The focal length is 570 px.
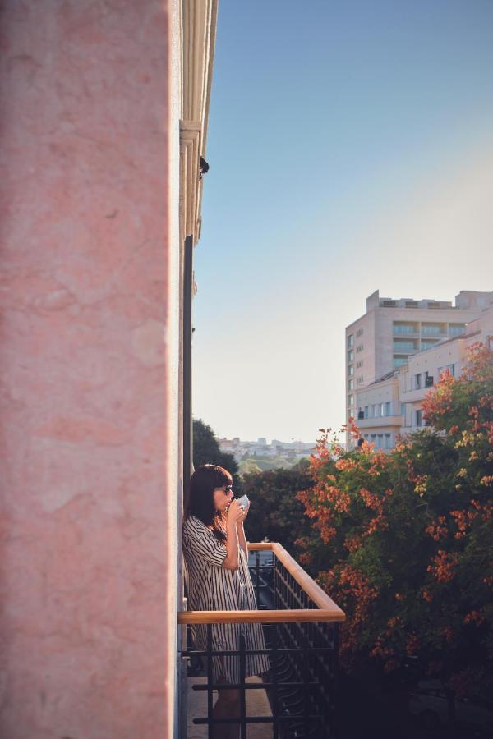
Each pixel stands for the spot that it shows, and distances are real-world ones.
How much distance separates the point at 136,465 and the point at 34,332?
0.29m

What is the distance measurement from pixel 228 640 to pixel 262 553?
41173mm

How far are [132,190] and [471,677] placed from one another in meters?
10.4

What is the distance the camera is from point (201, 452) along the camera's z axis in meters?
32.1

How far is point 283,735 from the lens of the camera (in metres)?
3.48

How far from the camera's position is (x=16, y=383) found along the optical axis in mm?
989

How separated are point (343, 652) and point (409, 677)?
2689 mm

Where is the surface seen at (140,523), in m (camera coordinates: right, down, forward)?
(-0.19, 0.27, 1.00)

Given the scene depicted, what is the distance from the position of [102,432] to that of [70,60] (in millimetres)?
677

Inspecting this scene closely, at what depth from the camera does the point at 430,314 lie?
70.4 m

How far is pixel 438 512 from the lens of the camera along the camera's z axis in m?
10.0

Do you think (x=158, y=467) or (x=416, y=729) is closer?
(x=158, y=467)

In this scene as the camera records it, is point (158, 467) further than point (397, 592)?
No

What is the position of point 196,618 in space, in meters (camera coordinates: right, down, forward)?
(-0.20, 1.02, 2.35)

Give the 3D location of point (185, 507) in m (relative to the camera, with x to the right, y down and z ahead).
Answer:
(-0.37, 0.85, 3.50)

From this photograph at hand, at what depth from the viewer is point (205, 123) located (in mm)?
5184

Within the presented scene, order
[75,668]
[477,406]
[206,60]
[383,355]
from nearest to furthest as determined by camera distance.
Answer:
[75,668], [206,60], [477,406], [383,355]

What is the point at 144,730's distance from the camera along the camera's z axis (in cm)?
99

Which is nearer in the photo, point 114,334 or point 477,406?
point 114,334

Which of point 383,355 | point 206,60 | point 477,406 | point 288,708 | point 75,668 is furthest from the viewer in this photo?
point 383,355

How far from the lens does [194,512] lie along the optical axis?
10.8ft

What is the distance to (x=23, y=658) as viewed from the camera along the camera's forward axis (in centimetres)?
98

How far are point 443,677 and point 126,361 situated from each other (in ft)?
35.7
